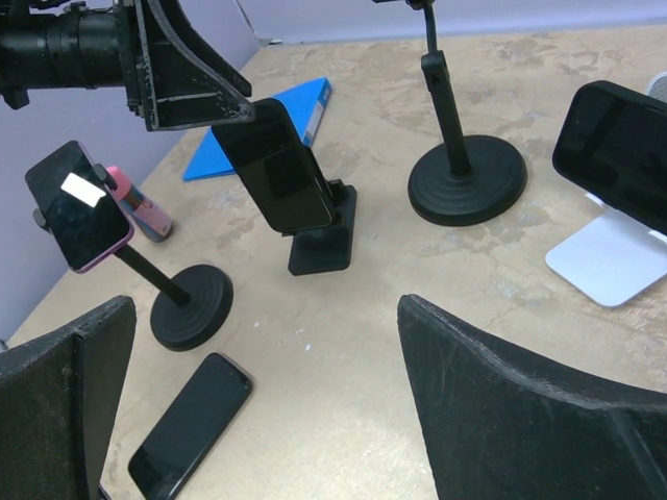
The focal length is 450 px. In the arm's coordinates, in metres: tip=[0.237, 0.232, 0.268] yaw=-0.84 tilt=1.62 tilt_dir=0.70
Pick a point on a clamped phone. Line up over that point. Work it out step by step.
Clamped phone: at (306, 203)
Going straight down, the gripper lands at: (442, 492)
Error right in the picture ≈ -0.053 m
Error up in the picture ≈ 0.257 m
Picture right, in the arm's axes = (cos(yaw), sin(yaw)) = (cos(-0.84), sin(-0.84)) = (0.667, -0.745)
Picture up, in the arm's axes = (-sin(yaw), cos(yaw)) = (0.745, 0.667)
Move = error right * picture right + error up * picture up = -0.053 * (0.667, -0.745) + 0.257 * (0.745, 0.667) = (0.156, 0.211) m
Target = tip + move = (0.237, 0.232) + (0.156, 0.211) = (0.393, 0.443) m
Distance to move = sqrt(0.156^2 + 0.211^2) = 0.262 m
Already lined up (within 0.02 m)? 0.262 >= 0.02, so no
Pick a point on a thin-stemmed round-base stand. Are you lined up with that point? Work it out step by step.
Thin-stemmed round-base stand: at (454, 200)
Going straight down, the gripper lands at: (442, 492)
Error right in the picture ≈ 0.079 m
Error up in the picture ≈ 0.244 m
Picture right, in the arm's axes = (cos(yaw), sin(yaw)) = (cos(-0.84), sin(-0.84)) = (0.667, -0.745)
Picture up, in the arm's axes = (-sin(yaw), cos(yaw)) = (0.745, 0.667)
Move = error right * picture right + error up * picture up = 0.079 * (0.667, -0.745) + 0.244 * (0.745, 0.667) = (0.234, 0.104) m
Target = tip + move = (0.237, 0.232) + (0.234, 0.104) = (0.471, 0.336) m
Distance to move = sqrt(0.234^2 + 0.104^2) = 0.256 m
Lined up (within 0.02 m)? 0.256 >= 0.02, so no
